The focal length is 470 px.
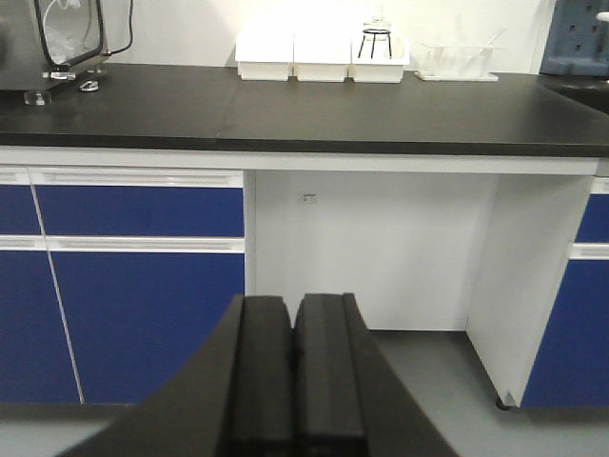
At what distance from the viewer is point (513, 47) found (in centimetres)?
145.5

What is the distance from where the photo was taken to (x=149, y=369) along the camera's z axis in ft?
3.51

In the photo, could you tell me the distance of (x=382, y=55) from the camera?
1.33 m

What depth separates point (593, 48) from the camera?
143.1cm

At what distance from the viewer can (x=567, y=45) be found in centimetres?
142.7

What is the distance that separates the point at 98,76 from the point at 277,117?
0.60 meters

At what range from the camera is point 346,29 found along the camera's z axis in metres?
1.42

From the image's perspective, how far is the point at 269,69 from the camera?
4.143 ft

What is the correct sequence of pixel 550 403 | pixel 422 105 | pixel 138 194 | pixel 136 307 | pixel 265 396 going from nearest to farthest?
1. pixel 265 396
2. pixel 138 194
3. pixel 136 307
4. pixel 422 105
5. pixel 550 403

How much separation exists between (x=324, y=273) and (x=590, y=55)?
3.449 feet

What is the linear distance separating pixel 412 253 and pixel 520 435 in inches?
20.50

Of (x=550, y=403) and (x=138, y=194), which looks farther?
(x=550, y=403)

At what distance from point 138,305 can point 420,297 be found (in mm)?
842

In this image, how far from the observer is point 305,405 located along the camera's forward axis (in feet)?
0.25

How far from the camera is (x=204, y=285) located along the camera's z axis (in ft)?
3.18

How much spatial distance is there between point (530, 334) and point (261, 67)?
0.94 meters

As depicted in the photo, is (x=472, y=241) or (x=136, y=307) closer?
(x=136, y=307)

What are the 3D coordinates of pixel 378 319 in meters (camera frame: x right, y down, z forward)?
(0.270, 0.350, 1.469)

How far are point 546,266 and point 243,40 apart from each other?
0.92 metres

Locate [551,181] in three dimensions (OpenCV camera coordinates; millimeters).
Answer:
(556, -56, 1011)

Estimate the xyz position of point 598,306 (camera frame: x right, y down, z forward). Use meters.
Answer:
(0.654, 0.211, 1.007)

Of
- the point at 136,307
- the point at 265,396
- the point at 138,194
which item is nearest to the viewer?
the point at 265,396

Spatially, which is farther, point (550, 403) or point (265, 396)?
point (550, 403)
